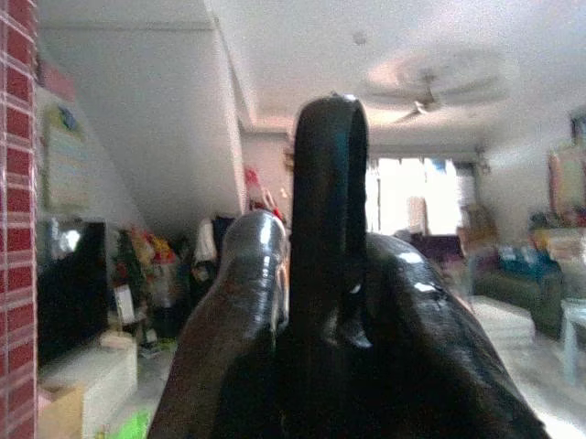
I need the actual distance from the spot at pixel <330, 177> to the spot at pixel <35, 398>, not the on-screen one. A rough figure will do. Answer in a sentence. Answer: As the crow flies, the spot at pixel <330, 177> to the spot at pixel <35, 398> is 65 cm.
Can you see whether the spot at pixel <330, 177> or the spot at pixel <35, 398> is farther from the camera? Answer in a sentence. Answer: Of the spot at pixel <330, 177> and the spot at pixel <35, 398>, the more distant from the viewpoint is the spot at pixel <35, 398>.
Tell me the distance from the camera to the spot at pixel <296, 405>. A rough figure will do. Answer in a sentence. Answer: From where the picture was taken, the spot at pixel <296, 405> is about 7 cm away.
Of the two, the spot at pixel <370, 370> and the spot at pixel <229, 243>, which one is farther back? Answer in a sentence. Answer: Between the spot at pixel <370, 370> and the spot at pixel <229, 243>, the one lying at greater depth is the spot at pixel <229, 243>.
hey which is further back, the spot at pixel <56, 415> or the spot at pixel <302, 273>
Answer in a sentence. Answer: In terms of distance to the camera, between the spot at pixel <56, 415> and the spot at pixel <302, 273> the larger belongs to the spot at pixel <56, 415>.
Tell me how far it is between the spot at pixel <56, 415> and the spot at pixel <370, 370>. A rough figure will do. Answer in a sentence. Answer: Measured in 3D, the distance from the spot at pixel <56, 415> to the spot at pixel <370, 370> is 109 cm.
